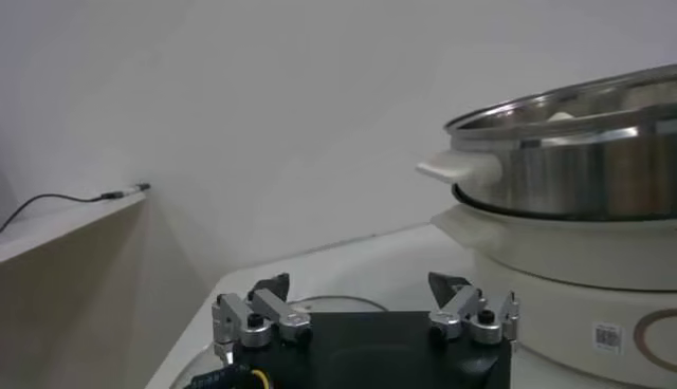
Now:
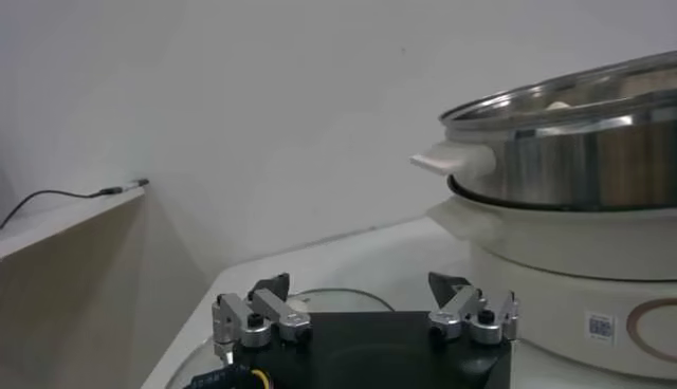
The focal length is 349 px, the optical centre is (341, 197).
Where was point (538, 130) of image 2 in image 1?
[544, 140]
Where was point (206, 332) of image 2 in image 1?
[208, 338]
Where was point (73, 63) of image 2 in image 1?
[78, 68]
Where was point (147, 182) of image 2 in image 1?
[149, 186]
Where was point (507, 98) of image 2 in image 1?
[510, 108]
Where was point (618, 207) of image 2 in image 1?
[624, 217]
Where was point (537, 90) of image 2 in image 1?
[541, 100]
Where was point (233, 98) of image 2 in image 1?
[236, 104]
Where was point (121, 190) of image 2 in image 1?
[122, 195]
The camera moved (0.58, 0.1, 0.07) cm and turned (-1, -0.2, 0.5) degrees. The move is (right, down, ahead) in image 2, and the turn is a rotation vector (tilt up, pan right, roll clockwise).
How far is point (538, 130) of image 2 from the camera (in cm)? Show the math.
In image 1: (544, 140)
Lens distortion: small
Corrected for the turn = (544, 140) rotated by (1, 0.2, -0.5) degrees = (546, 132)
Parallax in x = 546 - 538 = 8 px, too small to triangulate
Estimated depth ≈ 23.5 cm
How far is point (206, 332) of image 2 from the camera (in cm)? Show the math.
In image 1: (208, 338)
Lens distortion: small
Corrected for the turn = (208, 338) rotated by (1, 0.2, -0.5) degrees = (211, 332)
Parallax in x = 211 - 206 = 5 px, too small to triangulate
Estimated depth ≈ 50.1 cm
